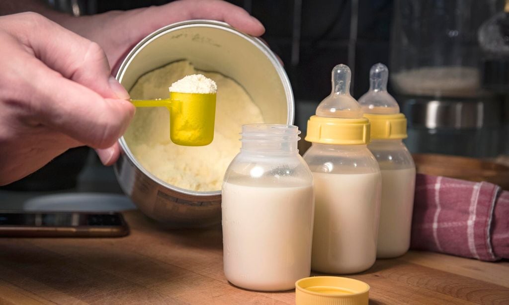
Which one is deeper in the image, the metal can seen at (212, 58) or the spot at pixel (248, 202)?
The metal can seen at (212, 58)

Depth to the yellow bottle cap seen at (338, 130), please.
66.5 centimetres

Let me know the depth of the bottle with milk seen at (343, 182).
66.6 centimetres

what is distance of the spot at pixel (274, 181) to the camera
63.3 centimetres

please estimate depth for the can rim seen at (199, 24)
73.3 centimetres

For this image, is the yellow measuring scoop seen at (188, 116) less than 100 centimetres away from the camera? (yes/no)
Yes

